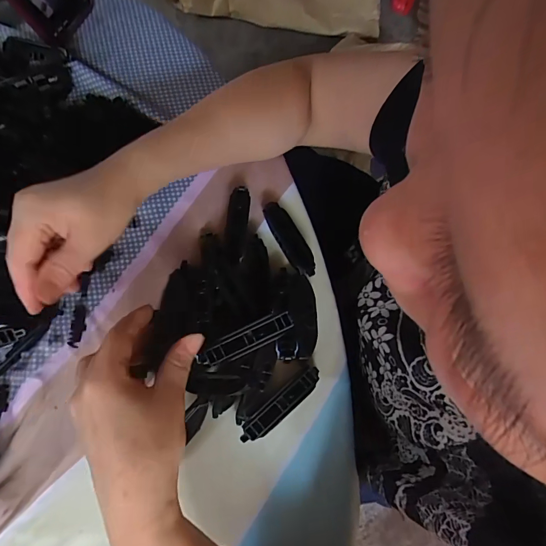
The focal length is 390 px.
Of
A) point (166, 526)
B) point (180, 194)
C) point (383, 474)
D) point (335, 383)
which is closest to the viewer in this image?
point (166, 526)

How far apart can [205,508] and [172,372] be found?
135 mm

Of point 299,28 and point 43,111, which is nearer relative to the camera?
point 43,111

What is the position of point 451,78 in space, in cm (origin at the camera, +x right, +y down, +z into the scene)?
(5.6, -6.1, 12.2)

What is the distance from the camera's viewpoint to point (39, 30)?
41.7 cm

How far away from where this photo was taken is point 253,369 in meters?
0.33

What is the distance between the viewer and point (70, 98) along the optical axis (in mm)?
415

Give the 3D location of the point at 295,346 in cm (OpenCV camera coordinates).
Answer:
(2.0, 6.4, 33.7)

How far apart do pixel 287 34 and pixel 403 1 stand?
0.47 m

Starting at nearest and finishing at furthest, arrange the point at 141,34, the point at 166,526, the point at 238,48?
1. the point at 166,526
2. the point at 141,34
3. the point at 238,48

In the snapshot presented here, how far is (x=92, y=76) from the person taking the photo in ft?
1.36

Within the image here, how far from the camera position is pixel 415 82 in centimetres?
30.3

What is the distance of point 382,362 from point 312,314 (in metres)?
0.07

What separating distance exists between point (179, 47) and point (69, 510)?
457 millimetres

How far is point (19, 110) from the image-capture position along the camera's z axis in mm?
371

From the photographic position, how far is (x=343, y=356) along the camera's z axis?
34.8 centimetres

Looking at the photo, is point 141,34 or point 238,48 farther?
point 238,48

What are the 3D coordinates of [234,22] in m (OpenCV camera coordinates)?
(-0.142, -0.928, 1.448)

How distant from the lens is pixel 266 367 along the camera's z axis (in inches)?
13.09

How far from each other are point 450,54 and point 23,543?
416 millimetres

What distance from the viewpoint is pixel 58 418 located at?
13.00 inches

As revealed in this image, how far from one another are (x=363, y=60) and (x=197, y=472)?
0.40 m

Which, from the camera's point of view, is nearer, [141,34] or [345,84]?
[345,84]
